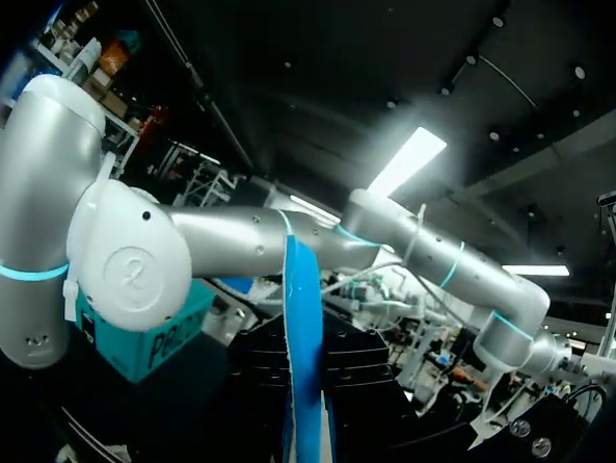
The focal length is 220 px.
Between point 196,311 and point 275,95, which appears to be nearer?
point 196,311

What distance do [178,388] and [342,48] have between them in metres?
2.653

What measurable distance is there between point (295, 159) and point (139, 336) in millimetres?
4534

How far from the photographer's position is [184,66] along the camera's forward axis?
79.34 inches

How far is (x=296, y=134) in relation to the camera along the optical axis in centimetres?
361.6

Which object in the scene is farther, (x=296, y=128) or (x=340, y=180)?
(x=340, y=180)

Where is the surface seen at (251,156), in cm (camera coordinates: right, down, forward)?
(-118.8, -158.9, 436.9)

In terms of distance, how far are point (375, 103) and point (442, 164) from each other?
115.9 cm

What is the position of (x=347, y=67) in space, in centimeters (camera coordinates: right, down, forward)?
(42.2, -176.6, 184.8)

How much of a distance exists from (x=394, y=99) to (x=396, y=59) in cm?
53.3

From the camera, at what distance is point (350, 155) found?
339.7 cm

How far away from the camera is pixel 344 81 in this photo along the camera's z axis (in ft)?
6.798

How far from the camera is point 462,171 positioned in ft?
7.299

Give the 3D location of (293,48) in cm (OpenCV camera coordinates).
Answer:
(-16.7, -209.3, 186.0)

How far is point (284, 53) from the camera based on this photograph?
1.982 m

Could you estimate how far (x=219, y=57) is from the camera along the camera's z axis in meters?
1.979

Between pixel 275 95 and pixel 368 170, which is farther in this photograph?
pixel 368 170

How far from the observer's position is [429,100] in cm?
170.0

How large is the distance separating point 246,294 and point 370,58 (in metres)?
2.399

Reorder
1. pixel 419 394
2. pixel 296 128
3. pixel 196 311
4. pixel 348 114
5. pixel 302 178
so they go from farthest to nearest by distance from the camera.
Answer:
pixel 302 178, pixel 296 128, pixel 348 114, pixel 419 394, pixel 196 311

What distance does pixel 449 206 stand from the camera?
9.798ft

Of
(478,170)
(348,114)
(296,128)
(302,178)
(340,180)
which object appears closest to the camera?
(478,170)

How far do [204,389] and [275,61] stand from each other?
10.199 feet
